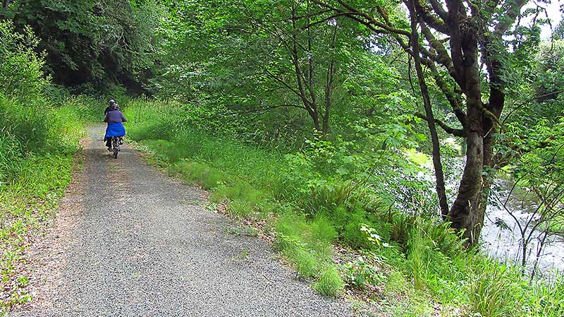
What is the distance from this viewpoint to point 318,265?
3861mm

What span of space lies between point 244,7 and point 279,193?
180 inches

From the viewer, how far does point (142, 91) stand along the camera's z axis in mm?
29297

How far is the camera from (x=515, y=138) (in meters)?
7.02

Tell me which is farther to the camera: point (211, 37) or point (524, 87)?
point (211, 37)

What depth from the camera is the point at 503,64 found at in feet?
21.4

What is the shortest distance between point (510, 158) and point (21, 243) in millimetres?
8489

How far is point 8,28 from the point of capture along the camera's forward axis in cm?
1135

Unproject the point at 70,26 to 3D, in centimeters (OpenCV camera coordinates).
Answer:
(-655, -409, 1096)

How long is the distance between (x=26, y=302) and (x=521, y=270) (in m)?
4.99

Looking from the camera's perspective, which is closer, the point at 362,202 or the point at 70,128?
the point at 362,202

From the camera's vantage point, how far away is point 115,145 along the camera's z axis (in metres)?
9.69

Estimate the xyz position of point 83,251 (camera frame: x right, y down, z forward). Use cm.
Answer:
(-221, 104, 394)

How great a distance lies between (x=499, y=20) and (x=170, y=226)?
6280 mm

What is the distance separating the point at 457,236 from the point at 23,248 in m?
6.34

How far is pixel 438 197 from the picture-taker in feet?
24.8

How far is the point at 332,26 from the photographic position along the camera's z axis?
9289 millimetres

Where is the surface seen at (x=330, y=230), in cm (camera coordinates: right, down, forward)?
(69, 102, 503)

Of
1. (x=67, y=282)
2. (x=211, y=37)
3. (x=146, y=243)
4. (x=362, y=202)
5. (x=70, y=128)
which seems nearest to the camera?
(x=67, y=282)

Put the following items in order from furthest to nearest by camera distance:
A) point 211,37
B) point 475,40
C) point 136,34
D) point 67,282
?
point 136,34
point 211,37
point 475,40
point 67,282

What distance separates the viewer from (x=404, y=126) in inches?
213

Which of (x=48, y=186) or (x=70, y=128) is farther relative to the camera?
(x=70, y=128)

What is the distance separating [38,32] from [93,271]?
59.4ft
